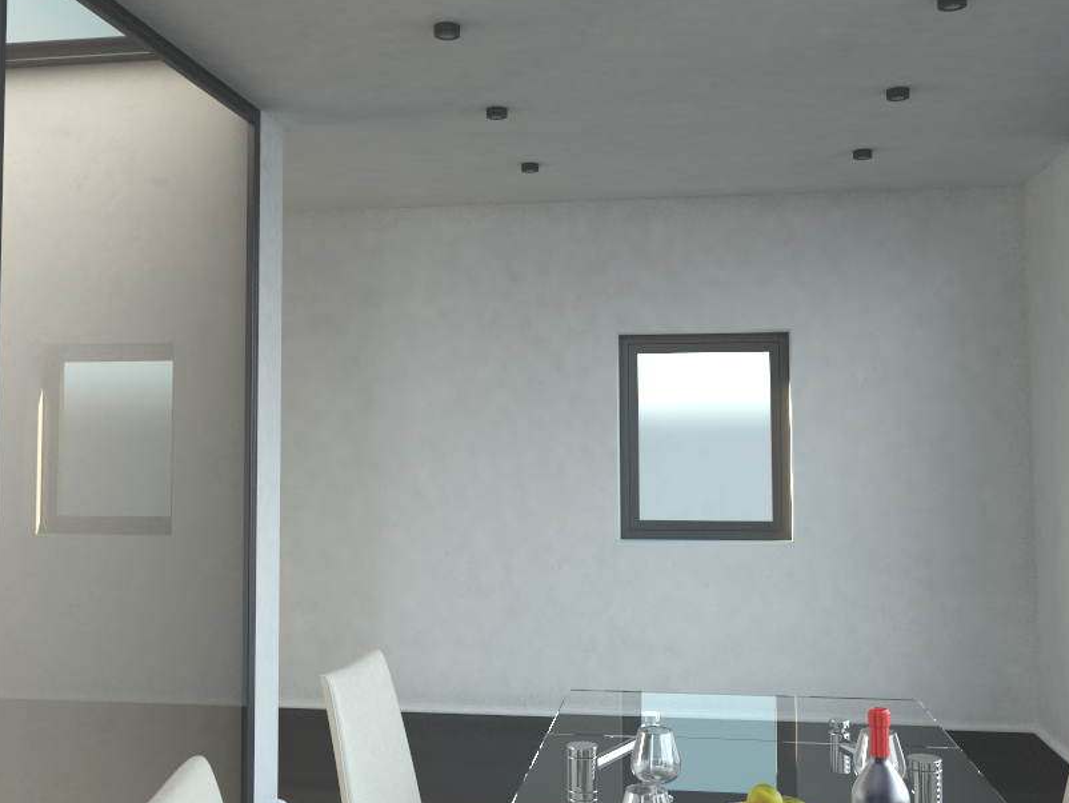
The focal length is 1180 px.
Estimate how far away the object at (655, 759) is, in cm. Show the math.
Edge pixels: (656, 725), (656, 785)
Actual span ~ 11.7 cm
Span in the image = 785 - 725 = 60 px
Distance = focal length * actual span / span in the image = 1180 * 11.7 / 60 = 230.1 cm
